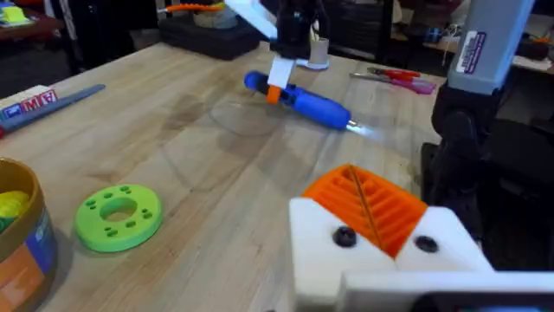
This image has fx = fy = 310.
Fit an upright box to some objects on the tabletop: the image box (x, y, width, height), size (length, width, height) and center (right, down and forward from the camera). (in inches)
green plastic disc: [75, 185, 88, 67], [3.4, 3.2, 0.8], [-6.8, 2.8, 13.8] in

